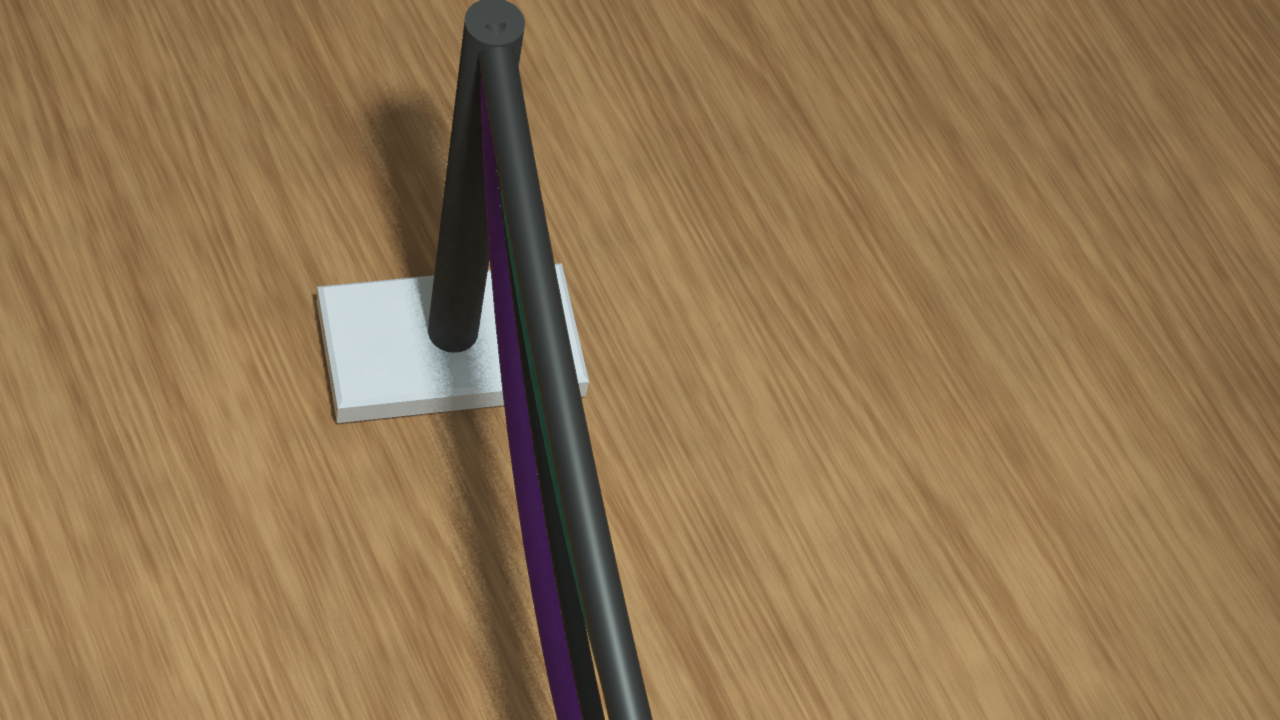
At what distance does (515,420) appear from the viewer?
0.853 m

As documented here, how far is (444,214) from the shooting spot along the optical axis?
0.910 metres

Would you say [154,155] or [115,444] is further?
[154,155]

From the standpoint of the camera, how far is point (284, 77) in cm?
105.8

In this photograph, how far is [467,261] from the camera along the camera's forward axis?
3.037 ft

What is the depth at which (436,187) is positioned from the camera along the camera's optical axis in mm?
1038

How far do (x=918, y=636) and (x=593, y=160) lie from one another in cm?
25.0

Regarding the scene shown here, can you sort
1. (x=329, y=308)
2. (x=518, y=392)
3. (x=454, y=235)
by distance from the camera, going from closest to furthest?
(x=518, y=392) → (x=454, y=235) → (x=329, y=308)

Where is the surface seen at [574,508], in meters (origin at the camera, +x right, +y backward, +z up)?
(-0.020, -0.758, -0.045)

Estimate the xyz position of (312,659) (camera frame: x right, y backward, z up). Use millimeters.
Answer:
(-120, -916, -110)

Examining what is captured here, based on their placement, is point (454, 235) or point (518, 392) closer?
point (518, 392)

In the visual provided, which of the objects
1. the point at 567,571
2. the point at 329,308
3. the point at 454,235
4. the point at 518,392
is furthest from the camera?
the point at 329,308

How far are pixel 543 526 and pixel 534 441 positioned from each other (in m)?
0.042

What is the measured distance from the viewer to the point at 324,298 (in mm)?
984

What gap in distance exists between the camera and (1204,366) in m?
1.043

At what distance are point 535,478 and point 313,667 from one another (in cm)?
12.8

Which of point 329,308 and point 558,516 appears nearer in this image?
point 558,516

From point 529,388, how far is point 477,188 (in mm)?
100

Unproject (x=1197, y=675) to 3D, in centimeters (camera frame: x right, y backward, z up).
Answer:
(21.5, -96.3, -12.2)

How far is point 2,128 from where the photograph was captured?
3.361 ft

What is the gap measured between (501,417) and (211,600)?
5.39 inches

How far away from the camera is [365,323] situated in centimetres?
98.0

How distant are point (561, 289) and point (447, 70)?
0.427 ft
